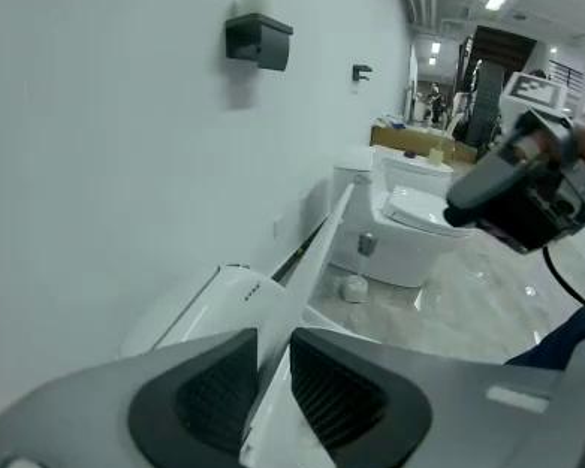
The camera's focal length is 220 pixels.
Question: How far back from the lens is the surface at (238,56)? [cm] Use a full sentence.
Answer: The surface at (238,56) has a depth from the camera of 49.6 centimeters.

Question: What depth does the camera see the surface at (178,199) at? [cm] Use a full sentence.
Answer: The scene depth at the surface at (178,199) is 52.8 centimeters.

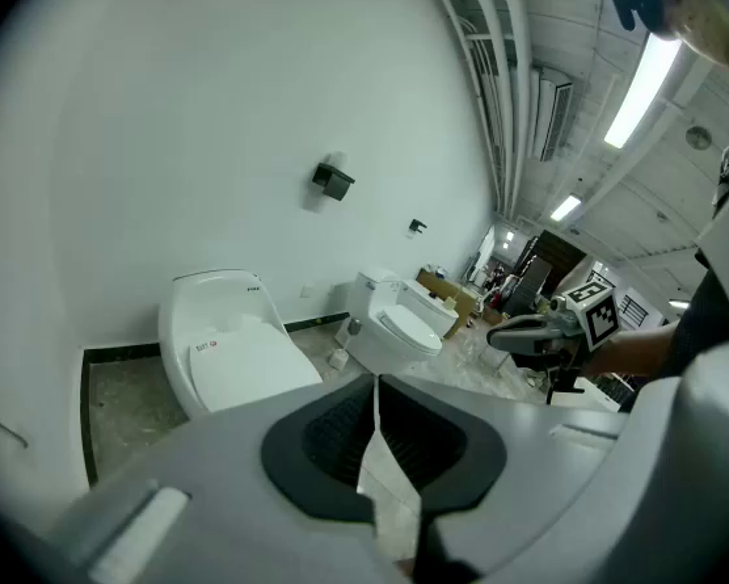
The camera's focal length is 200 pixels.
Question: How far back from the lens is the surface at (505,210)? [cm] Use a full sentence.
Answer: The surface at (505,210) has a depth from the camera of 391.2 centimeters.

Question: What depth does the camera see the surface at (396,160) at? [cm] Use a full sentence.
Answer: The scene depth at the surface at (396,160) is 121.1 centimeters.

